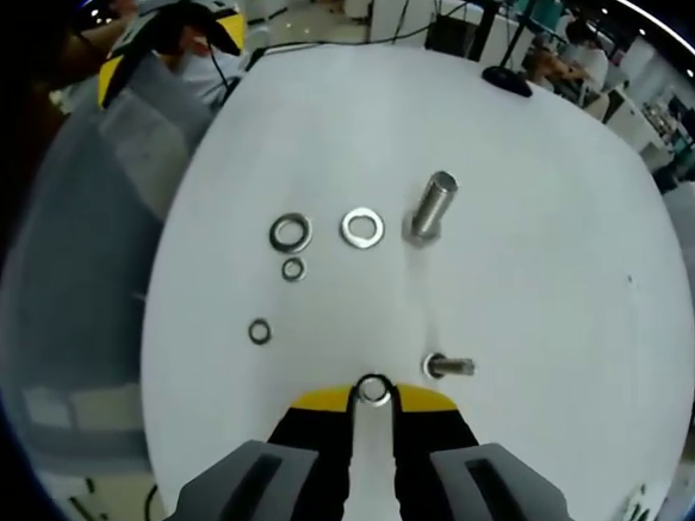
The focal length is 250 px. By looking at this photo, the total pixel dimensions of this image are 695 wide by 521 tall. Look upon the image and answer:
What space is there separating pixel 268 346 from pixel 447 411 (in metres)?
0.13

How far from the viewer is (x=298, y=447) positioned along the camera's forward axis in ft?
0.20

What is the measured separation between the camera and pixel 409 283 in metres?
0.18

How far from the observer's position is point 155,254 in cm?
20.1

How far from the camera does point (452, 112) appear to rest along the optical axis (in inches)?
10.45

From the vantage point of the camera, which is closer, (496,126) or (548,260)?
(548,260)

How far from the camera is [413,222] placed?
183 mm

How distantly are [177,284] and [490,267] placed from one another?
0.27m

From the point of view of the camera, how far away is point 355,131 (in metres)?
0.24

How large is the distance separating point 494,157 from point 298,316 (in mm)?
262

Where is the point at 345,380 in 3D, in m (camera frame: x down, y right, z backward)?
(0.082, -0.003, -0.159)

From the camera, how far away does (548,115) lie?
297mm

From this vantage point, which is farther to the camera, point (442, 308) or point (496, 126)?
point (496, 126)

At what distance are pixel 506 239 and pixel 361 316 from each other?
14.8cm

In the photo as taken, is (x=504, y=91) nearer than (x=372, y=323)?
No

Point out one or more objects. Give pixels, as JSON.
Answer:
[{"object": "small washer", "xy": [373, 392]}]

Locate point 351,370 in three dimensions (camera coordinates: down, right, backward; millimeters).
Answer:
(75, 2, -161)

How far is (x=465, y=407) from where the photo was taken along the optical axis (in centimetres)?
14.7
